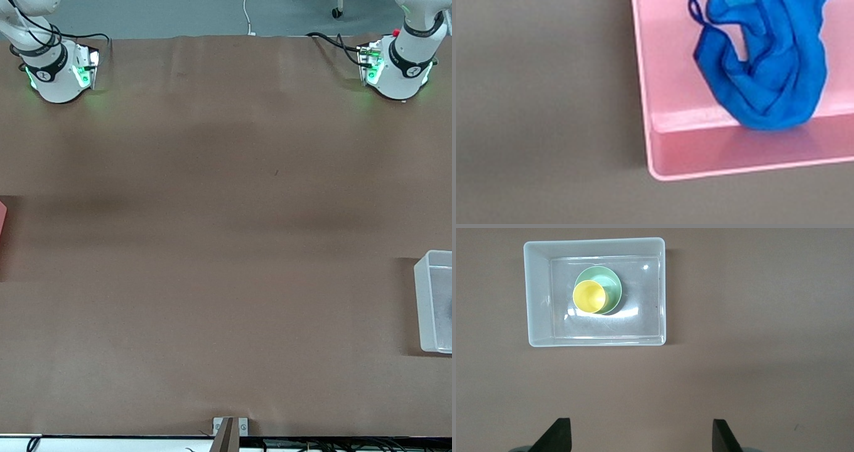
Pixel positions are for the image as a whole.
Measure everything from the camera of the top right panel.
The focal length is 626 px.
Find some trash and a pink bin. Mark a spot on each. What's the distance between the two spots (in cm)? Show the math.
Trash: pixel (772, 47), depth ≈ 59.9 cm
Pink bin: pixel (814, 144), depth ≈ 58.9 cm
Gap in the image plane ≈ 9.9 cm
Depth gap = 59.9 − 58.9 = 1.0 cm
Distance = √(gap in the image plane² + depth gap²) = √(9.9² + 1.0²) = 10.0 cm
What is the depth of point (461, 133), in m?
0.649
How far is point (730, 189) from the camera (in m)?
0.657
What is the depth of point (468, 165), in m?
0.656
